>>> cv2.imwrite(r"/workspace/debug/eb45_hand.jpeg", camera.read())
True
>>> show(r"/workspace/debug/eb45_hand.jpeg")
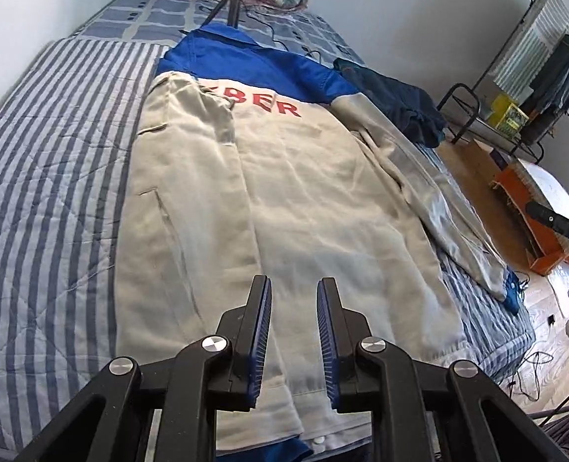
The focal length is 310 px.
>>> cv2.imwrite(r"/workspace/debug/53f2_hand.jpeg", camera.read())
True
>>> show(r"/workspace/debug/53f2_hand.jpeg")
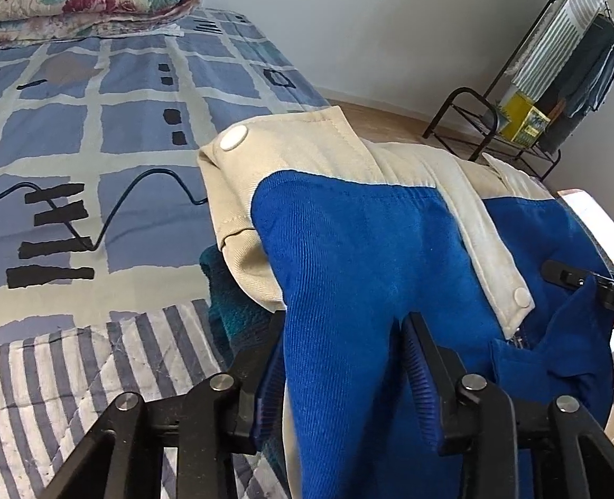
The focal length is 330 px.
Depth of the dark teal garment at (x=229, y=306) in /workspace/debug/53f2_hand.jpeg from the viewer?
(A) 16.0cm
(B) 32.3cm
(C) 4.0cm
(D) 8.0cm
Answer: (A) 16.0cm
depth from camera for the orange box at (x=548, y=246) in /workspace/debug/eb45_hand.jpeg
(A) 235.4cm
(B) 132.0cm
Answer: (B) 132.0cm
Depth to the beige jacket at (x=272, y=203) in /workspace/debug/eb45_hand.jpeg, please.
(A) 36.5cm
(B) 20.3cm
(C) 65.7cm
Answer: (A) 36.5cm
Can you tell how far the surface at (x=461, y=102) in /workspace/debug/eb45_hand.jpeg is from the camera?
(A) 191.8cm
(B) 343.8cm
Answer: (A) 191.8cm
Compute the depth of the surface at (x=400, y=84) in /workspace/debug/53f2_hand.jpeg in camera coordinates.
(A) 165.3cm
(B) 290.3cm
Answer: (A) 165.3cm
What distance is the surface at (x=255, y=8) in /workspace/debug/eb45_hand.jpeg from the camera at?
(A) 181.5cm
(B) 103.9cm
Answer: (B) 103.9cm
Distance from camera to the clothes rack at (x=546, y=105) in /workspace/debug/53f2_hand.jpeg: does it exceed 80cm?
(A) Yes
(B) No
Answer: (A) Yes
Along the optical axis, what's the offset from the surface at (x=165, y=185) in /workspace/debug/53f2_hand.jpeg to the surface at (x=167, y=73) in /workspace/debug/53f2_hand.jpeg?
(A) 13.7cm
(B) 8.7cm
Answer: (A) 13.7cm
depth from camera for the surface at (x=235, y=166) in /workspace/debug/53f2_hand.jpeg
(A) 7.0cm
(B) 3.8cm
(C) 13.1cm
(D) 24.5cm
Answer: (C) 13.1cm
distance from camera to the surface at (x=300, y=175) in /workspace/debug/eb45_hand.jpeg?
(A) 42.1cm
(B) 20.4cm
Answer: (A) 42.1cm
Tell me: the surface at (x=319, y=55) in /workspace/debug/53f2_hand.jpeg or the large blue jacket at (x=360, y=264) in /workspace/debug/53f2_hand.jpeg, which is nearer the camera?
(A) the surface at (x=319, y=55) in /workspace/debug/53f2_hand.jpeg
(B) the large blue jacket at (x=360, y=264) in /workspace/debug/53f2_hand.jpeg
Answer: (B) the large blue jacket at (x=360, y=264) in /workspace/debug/53f2_hand.jpeg
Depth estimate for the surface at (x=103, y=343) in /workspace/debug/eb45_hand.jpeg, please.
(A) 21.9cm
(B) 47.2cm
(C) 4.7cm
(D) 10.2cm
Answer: (A) 21.9cm
